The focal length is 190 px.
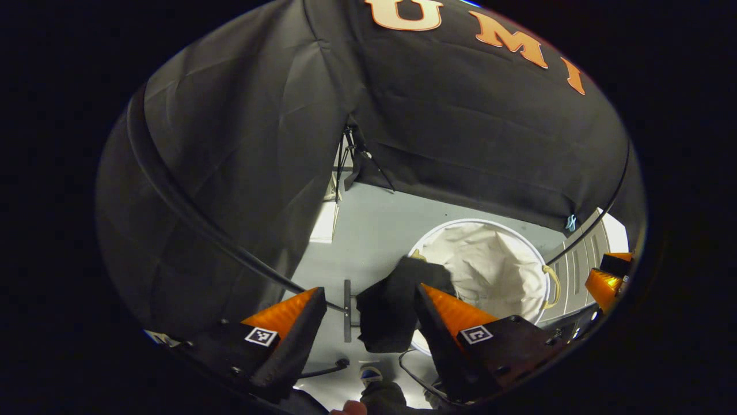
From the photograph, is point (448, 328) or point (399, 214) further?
point (399, 214)

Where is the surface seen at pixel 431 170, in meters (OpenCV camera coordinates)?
(0.349, -0.239, 0.948)

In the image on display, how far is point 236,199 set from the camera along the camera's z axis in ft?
1.632

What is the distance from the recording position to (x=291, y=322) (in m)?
0.084

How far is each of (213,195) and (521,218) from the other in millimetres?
1560

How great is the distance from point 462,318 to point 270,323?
0.380ft

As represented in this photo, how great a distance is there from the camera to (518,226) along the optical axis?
921mm

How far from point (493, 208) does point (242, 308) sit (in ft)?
4.710

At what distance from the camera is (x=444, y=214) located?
1074 mm

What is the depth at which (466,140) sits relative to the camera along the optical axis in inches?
28.05

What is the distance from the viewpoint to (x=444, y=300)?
4.32 inches

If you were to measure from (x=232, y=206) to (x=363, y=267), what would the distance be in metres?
0.642

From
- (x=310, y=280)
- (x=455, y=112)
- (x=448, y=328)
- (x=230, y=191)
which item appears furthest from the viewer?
(x=310, y=280)

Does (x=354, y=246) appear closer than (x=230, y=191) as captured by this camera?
No

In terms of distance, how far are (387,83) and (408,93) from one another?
0.103m

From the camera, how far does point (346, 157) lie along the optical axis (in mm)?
947

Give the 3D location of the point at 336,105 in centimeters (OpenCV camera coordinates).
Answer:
(-14.7, -55.4, 72.8)

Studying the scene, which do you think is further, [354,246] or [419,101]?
[354,246]

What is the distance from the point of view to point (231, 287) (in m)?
0.443

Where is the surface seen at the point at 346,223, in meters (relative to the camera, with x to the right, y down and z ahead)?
(-0.120, 0.089, 1.014)

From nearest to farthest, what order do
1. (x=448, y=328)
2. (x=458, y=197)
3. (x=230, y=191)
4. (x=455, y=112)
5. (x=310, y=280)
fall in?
(x=448, y=328) < (x=230, y=191) < (x=455, y=112) < (x=310, y=280) < (x=458, y=197)

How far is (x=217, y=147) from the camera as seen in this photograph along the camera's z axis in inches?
14.77

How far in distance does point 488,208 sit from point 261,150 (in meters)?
1.245
